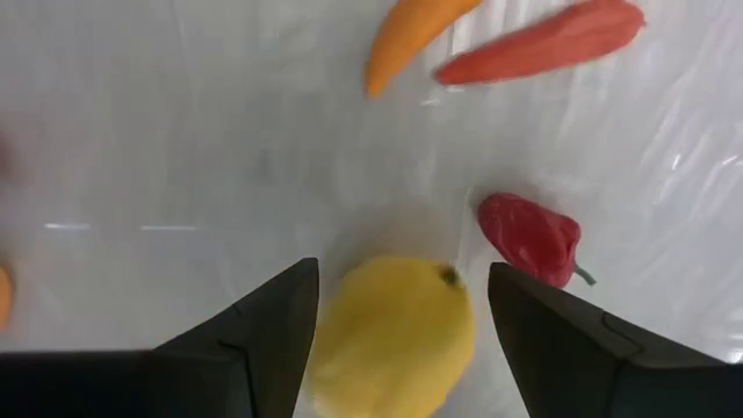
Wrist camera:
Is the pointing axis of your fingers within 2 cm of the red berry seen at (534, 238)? no
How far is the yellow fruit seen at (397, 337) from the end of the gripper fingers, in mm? 18
